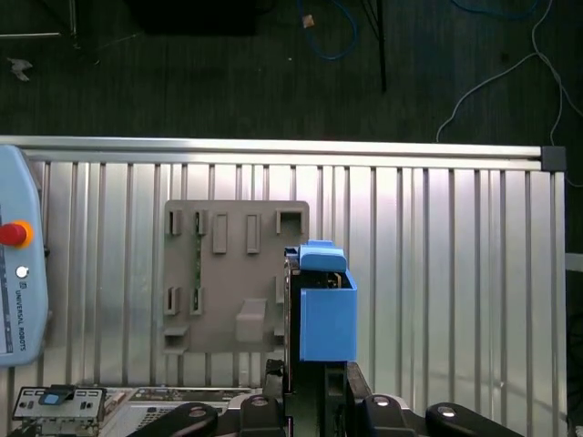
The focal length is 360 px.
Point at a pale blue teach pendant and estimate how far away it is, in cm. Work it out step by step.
Position in the image: (17, 264)
Opposite edges: (24, 157), (24, 364)
Apparent size = 364 − 157 = 207 px
Actual size ≈ 27.5 cm
Depth = focal length × actual size ÷ apparent size = 360 × 27.5 ÷ 207 = 47.8 cm
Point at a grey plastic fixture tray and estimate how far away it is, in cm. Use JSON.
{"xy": [232, 273], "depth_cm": 51.4}
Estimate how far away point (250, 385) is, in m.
0.52
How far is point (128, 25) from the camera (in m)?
1.35
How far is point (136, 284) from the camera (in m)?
0.52
